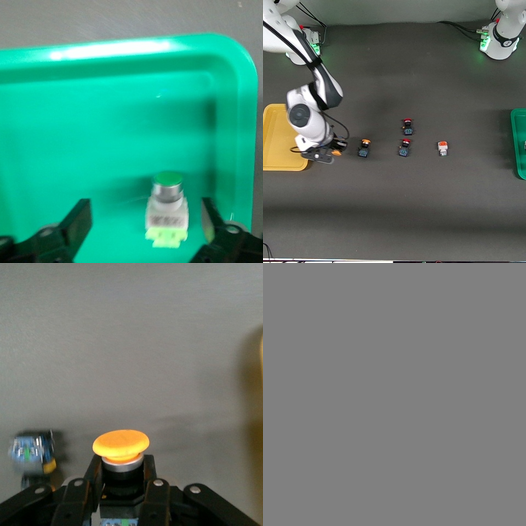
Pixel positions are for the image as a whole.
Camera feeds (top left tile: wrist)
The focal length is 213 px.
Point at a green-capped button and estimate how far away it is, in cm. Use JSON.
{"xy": [168, 211], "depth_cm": 18.7}
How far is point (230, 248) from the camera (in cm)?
9.3
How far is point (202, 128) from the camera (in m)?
0.192
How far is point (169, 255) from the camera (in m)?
0.230
